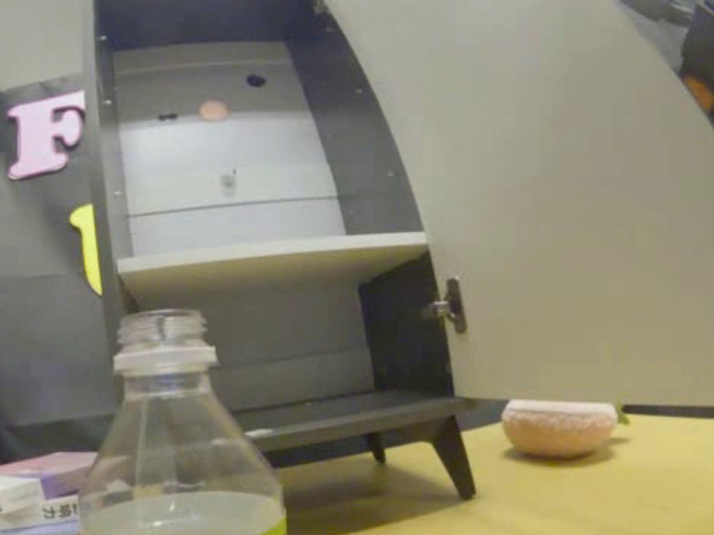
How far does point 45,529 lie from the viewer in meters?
0.39

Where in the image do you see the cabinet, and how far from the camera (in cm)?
(243,206), 80.5 cm

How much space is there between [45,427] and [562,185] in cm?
107.4

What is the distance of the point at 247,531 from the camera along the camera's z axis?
96 millimetres

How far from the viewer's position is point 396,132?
24.66 inches

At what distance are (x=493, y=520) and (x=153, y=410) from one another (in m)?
0.51

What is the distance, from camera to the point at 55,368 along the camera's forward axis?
871mm

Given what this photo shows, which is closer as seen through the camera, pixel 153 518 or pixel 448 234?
pixel 153 518

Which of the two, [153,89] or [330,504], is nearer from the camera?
[330,504]

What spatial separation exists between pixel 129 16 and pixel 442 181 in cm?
67.2

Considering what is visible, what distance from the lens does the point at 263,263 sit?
52.7cm

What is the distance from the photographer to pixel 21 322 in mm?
878

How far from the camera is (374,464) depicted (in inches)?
31.28

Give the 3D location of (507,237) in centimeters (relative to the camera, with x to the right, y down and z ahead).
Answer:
(15.0, -3.8, 45.0)

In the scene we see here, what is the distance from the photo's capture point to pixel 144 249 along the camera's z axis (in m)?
0.72

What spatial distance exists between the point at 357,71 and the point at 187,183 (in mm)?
367

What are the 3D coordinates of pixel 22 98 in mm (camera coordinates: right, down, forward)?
(-957, -680, 1141)

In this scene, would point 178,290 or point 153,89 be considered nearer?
point 178,290
